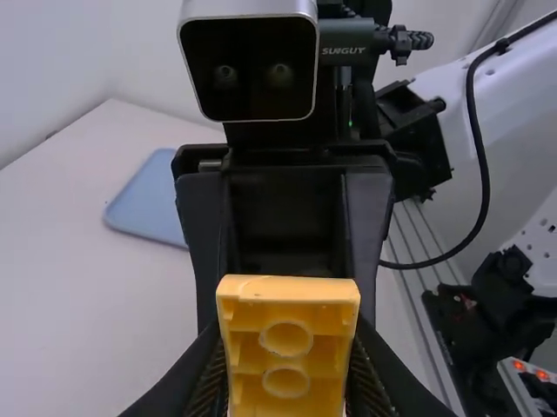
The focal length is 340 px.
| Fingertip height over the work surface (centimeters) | 28.6 |
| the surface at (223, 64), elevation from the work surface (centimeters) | 33.6 |
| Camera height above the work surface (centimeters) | 36.4 |
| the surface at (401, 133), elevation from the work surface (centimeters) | 30.7 |
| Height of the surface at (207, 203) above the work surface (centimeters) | 28.8 |
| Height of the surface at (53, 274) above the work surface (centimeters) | 0.0 |
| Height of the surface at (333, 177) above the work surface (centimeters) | 30.5 |
